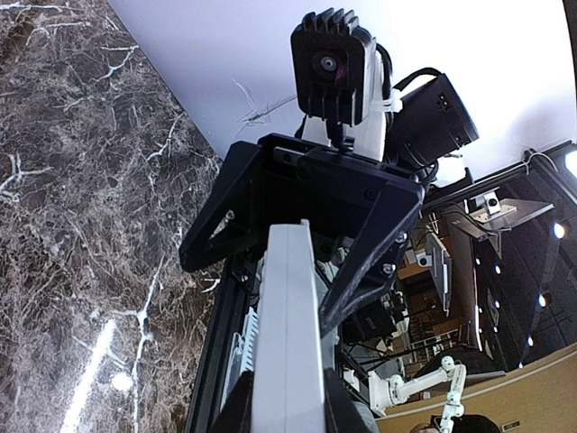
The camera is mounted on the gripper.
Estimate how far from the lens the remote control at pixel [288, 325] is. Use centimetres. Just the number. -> 9.4
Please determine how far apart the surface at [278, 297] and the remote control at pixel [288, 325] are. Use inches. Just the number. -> 0.5
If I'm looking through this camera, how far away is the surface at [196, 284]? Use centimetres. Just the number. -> 45.2
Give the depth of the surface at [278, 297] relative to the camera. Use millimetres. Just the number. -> 105
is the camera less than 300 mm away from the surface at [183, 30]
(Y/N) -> N
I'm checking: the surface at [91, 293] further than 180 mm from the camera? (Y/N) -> Y
